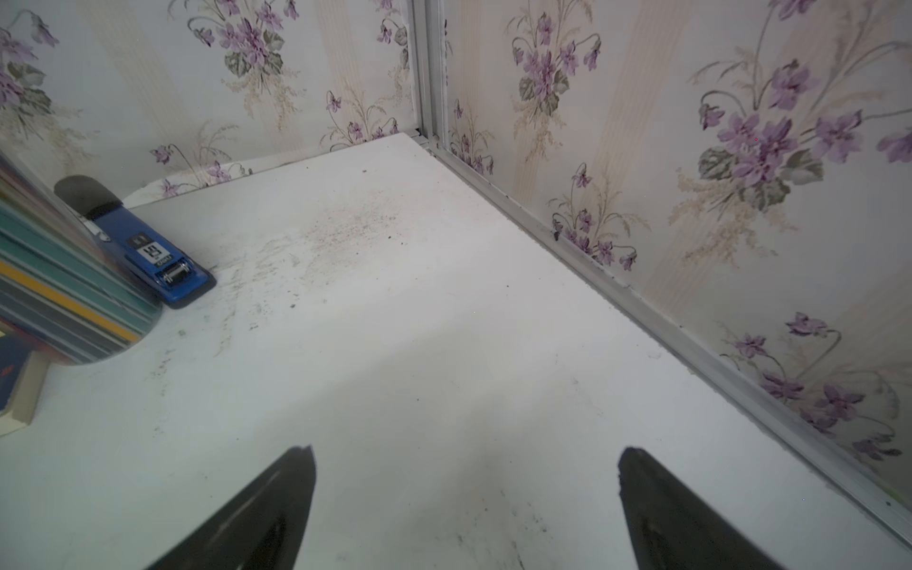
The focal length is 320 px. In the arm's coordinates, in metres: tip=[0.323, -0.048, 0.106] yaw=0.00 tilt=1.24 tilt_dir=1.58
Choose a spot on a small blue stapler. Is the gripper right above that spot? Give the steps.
Small blue stapler: at (137, 246)
Going straight down, the gripper lands at: (462, 532)
Gap right in the image: about -0.262 m
Gap up in the image: about 0.166 m
Image right, in the arm's axes = (cos(yaw), sin(yaw)) = (cos(0.00), sin(0.00)) = (1.000, 0.000)
Image up, in the arm's axes = (-sin(yaw), cos(yaw)) = (0.000, 1.000)
Move = gap right * image right + gap up * image up = -0.262 * (1.000, 0.000) + 0.166 * (0.000, 1.000) = (-0.262, 0.166) m
Target = tip + move = (0.323, -0.048) + (-0.262, 0.166) = (0.061, 0.118) m
Distance to move = sqrt((-0.262)^2 + 0.166^2) = 0.310 m
Lined up (within 0.02 m)? 0.310 >= 0.02, so no
